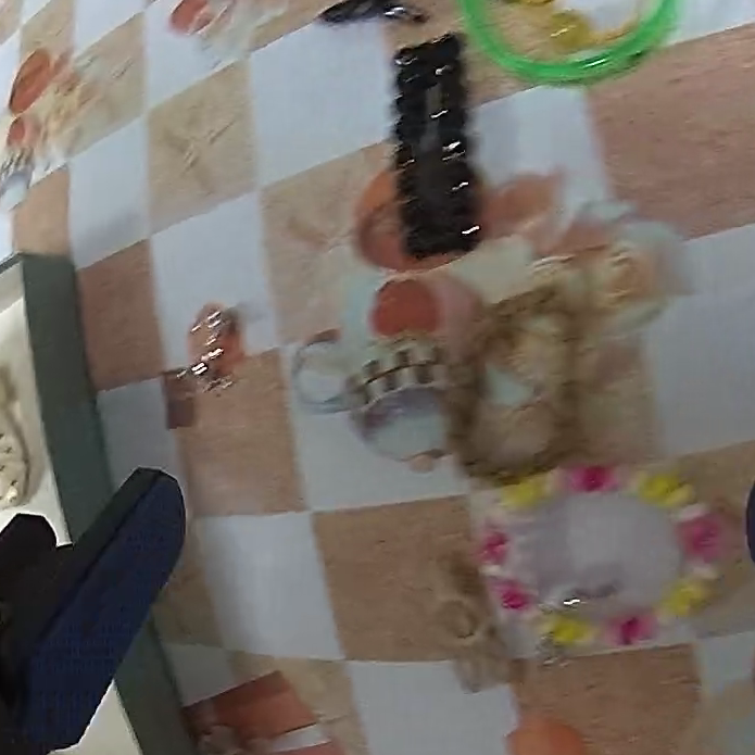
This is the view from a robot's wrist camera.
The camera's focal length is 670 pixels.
Q: Camera-to-cream jewelry box tray at pixel <46, 413> range?
A. 39 mm B. 264 mm C. 139 mm D. 73 mm
A: B. 264 mm
Q: For my lab report, what is the width of the black hair clip at pixel <437, 148>?
A. 29 mm B. 55 mm
A: A. 29 mm
